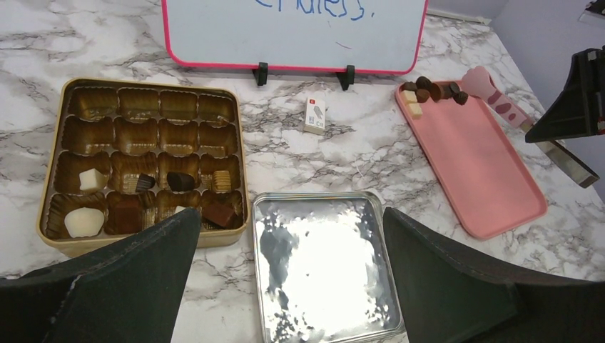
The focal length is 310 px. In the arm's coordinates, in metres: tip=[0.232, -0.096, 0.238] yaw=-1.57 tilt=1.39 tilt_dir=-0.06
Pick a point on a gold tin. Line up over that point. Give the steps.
Gold tin: pixel (152, 128)
Spot straight below the gripper: (232, 288)
Gap right in the picture ≈ -0.111 m
Gap up in the picture ≈ 0.159 m
Picture right, in the arm's axes = (cos(yaw), sin(yaw)) = (cos(-1.57), sin(-1.57)) = (0.001, -1.000)
Picture up, in the arm's axes = (-sin(yaw), cos(yaw)) = (1.000, 0.001)
Move = gap right × picture right + gap up × picture up = -0.111 × (0.001, -1.000) + 0.159 × (1.000, 0.001) = (0.159, 0.111) m
Target = tip + move = (0.232, -0.096) + (0.159, 0.111) = (0.391, 0.015) m
Distance to move = √(0.159² + 0.111²) = 0.194 m
Lined up to begin with (within 0.02 m)? 0.194 ≥ 0.02, so no
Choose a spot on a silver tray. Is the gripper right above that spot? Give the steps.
Silver tray: pixel (328, 301)
Spot straight below the gripper: (232, 288)
Gap right in the picture ≈ 0.113 m
Gap up in the picture ≈ -0.011 m
Picture right, in the arm's axes = (cos(yaw), sin(yaw)) = (cos(-1.57), sin(-1.57)) = (0.001, -1.000)
Picture up, in the arm's axes = (-sin(yaw), cos(yaw)) = (1.000, 0.001)
Move = gap right × picture right + gap up × picture up = 0.113 × (0.001, -1.000) + (-0.011) × (1.000, 0.001) = (-0.011, -0.113) m
Target = tip + move = (0.232, -0.096) + (-0.011, -0.113) = (0.221, -0.209) m
Distance to move = √((-0.011)² + (-0.113)²) = 0.114 m
Lined up (within 0.02 m)? 0.114 ≥ 0.02, so no
